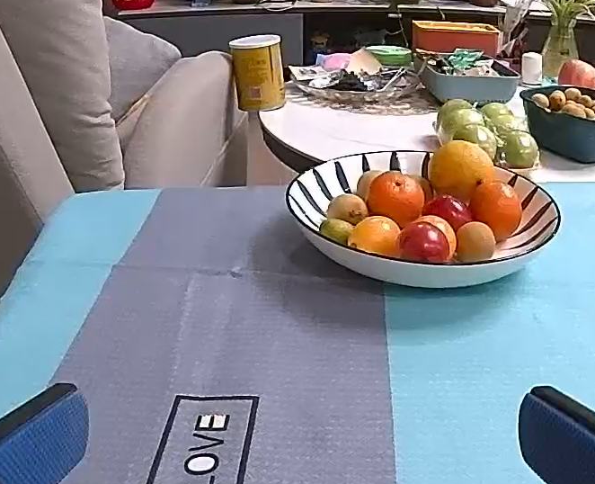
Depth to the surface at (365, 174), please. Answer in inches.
19
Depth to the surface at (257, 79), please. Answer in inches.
44
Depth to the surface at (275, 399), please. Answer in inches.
12
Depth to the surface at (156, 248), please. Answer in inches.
18
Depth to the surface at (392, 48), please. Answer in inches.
55
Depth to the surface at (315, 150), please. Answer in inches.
38
